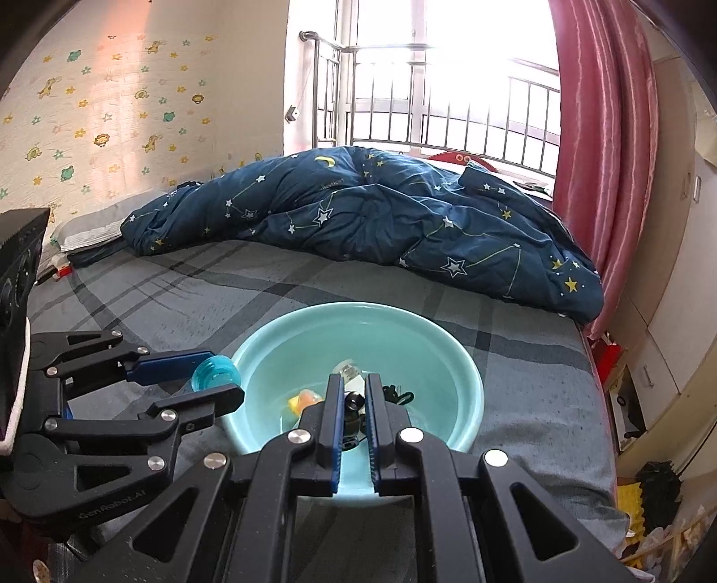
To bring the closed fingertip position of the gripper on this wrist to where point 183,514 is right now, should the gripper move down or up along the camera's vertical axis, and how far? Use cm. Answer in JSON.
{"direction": "down", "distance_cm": 1.8}

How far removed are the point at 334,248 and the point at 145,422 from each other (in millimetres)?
616

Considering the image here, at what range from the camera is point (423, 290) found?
588mm

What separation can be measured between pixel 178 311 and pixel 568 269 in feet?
2.80

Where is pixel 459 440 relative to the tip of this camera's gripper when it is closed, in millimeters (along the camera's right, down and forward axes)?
(88, 73, 75)

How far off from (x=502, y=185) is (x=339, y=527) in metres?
0.77

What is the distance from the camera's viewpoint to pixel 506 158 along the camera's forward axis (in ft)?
4.43

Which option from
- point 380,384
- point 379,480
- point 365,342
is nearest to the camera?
point 379,480

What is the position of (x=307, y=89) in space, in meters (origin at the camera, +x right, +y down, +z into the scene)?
(-0.280, -1.326, 1.236)

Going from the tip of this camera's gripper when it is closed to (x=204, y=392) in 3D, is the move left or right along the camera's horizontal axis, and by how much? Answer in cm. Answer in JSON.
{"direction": "left", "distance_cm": 7.7}

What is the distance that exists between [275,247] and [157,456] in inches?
30.17

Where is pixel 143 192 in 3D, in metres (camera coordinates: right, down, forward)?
(-1.026, -0.577, 0.955)

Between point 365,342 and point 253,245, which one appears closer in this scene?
point 365,342

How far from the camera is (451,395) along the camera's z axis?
0.28m

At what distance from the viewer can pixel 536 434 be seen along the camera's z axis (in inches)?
10.91

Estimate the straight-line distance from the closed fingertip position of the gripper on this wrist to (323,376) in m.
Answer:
0.26

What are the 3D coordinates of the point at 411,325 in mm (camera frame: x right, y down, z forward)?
(75, 19, 357)

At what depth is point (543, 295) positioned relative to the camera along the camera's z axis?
487mm

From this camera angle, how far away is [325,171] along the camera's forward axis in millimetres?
709

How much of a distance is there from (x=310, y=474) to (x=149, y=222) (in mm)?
1046

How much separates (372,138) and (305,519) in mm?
2023

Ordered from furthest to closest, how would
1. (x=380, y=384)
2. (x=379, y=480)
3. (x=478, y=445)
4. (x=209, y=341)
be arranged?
(x=209, y=341) → (x=478, y=445) → (x=380, y=384) → (x=379, y=480)

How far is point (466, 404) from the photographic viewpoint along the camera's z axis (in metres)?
0.25

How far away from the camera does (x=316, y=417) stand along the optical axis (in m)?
0.10

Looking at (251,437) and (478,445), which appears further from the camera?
(478,445)

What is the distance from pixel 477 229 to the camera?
21.58 inches
